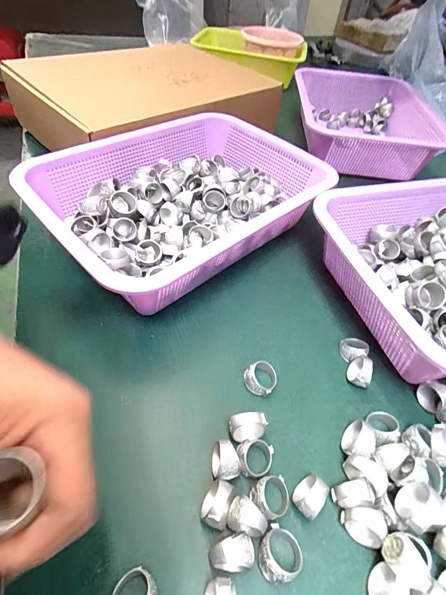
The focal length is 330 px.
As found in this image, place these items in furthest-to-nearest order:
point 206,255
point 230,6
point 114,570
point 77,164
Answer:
point 230,6 → point 77,164 → point 206,255 → point 114,570

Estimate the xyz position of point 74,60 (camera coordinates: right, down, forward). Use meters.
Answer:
(-0.250, -0.399, 0.531)

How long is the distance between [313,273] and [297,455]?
0.681 ft

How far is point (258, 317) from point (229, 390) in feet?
0.279

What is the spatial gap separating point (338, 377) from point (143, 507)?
0.186 meters

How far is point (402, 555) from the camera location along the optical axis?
0.650 feet

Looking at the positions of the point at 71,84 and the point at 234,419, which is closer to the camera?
the point at 234,419

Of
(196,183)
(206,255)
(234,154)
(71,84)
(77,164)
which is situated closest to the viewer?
(206,255)

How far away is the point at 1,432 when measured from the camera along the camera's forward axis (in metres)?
0.116

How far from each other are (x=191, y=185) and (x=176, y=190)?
38mm

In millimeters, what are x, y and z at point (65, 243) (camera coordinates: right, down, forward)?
(-128, -44, 264)

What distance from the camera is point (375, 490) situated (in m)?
0.229

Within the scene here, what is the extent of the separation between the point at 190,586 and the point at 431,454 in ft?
0.610

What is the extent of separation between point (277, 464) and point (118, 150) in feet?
1.216

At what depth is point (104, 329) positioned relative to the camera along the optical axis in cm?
31.4

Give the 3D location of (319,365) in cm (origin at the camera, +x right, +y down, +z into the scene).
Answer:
(9.0, 6.3, 30.9)

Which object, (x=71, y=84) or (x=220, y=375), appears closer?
(x=220, y=375)

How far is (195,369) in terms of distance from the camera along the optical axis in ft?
0.982

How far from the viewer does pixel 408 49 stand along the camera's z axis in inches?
29.93

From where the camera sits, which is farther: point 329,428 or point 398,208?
point 398,208

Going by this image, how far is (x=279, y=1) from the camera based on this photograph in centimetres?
87.8

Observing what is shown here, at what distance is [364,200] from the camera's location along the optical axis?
362 mm

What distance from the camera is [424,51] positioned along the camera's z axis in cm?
72.2
